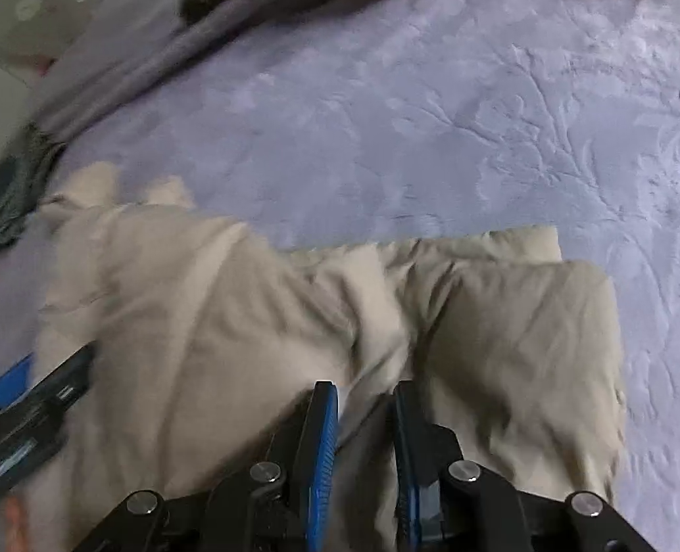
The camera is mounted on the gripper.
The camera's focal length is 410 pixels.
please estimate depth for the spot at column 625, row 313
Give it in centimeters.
13.5 centimeters
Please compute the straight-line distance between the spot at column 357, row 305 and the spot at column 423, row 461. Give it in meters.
0.056 meters
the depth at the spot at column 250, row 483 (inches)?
2.8 inches
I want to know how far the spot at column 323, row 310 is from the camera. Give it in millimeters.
123 millimeters
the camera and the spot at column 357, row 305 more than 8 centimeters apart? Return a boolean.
true
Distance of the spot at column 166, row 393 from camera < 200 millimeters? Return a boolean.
true
